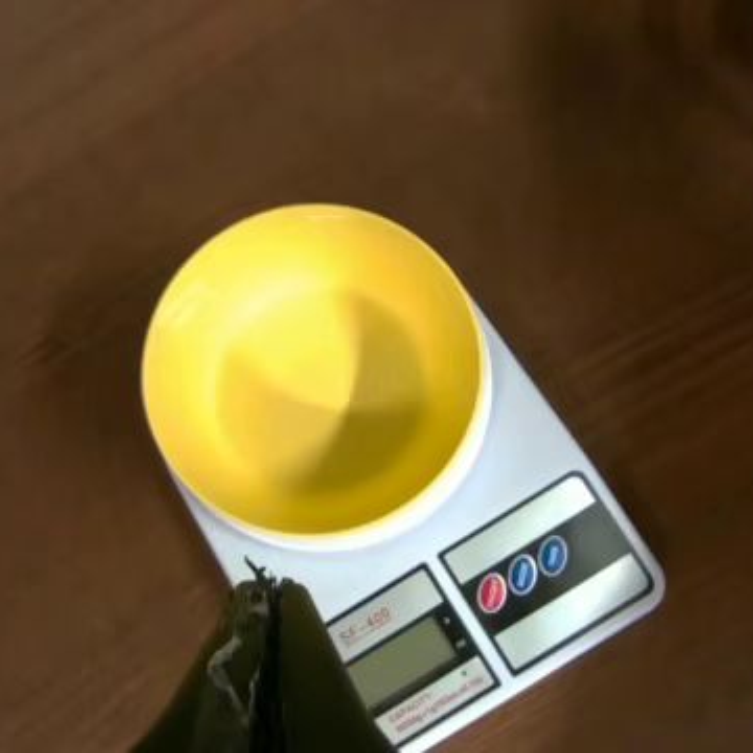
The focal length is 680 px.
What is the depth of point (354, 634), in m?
0.275
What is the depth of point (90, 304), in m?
0.351
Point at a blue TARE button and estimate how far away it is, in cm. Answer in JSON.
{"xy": [521, 565], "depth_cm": 27.4}
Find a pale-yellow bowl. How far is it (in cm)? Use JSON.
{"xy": [316, 352], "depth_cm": 28.3}
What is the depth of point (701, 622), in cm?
27.8
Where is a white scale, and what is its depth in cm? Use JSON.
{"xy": [471, 603], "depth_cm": 27.4}
